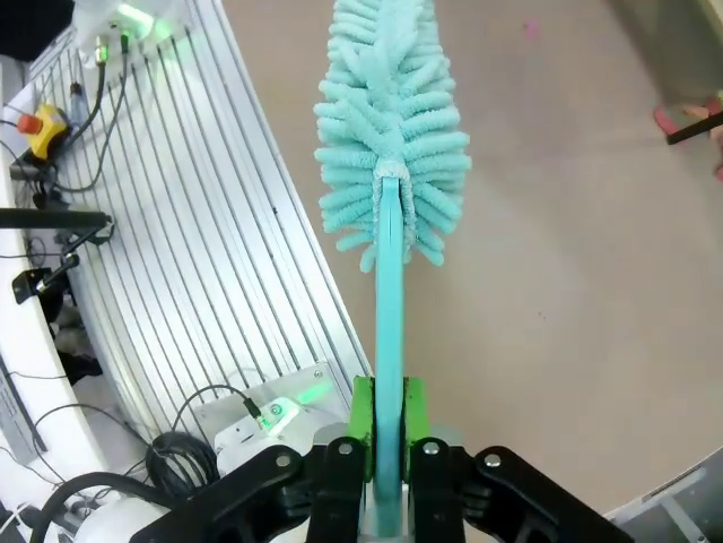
Which one's nearer, the spot at pixel [618, 261] or the spot at pixel [194, 24]? Format: JSON
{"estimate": "spot at pixel [618, 261]"}
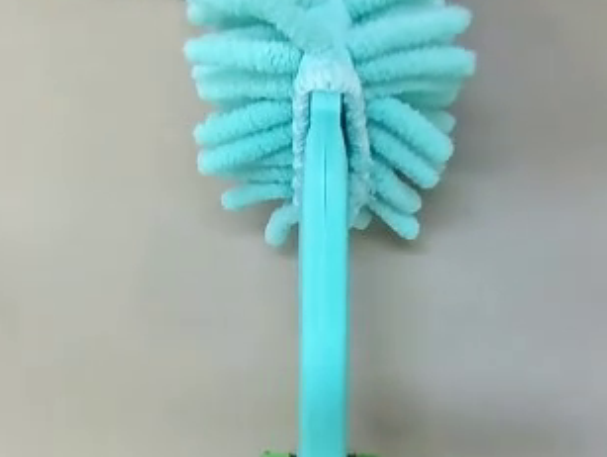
Which one's nearer, the spot at pixel [216, 309] or the spot at pixel [86, 36]? Format: JSON
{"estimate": "spot at pixel [216, 309]"}
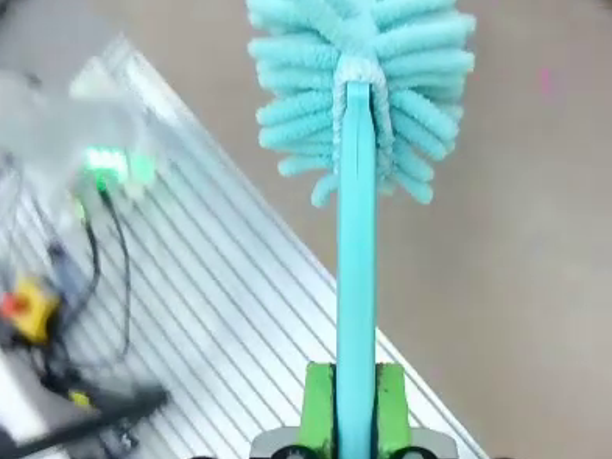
Which one's nearer, the spot at pixel [10, 209] or the spot at pixel [306, 231]? Format: JSON
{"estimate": "spot at pixel [306, 231]"}
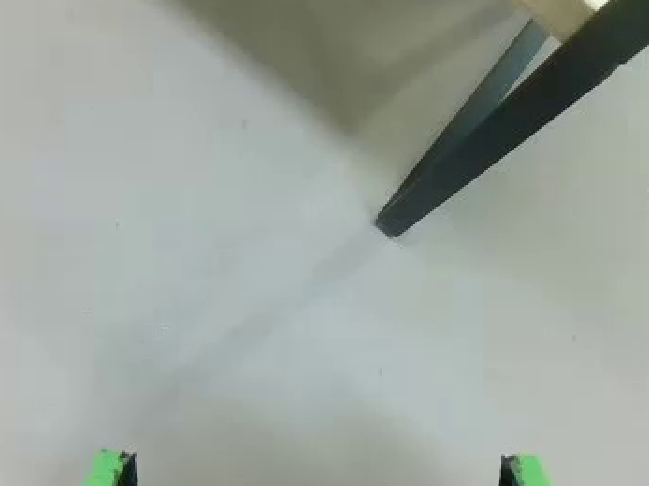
Which one's nearer, the spot at pixel [34, 453] or the spot at pixel [477, 28]? Format: JSON
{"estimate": "spot at pixel [34, 453]"}
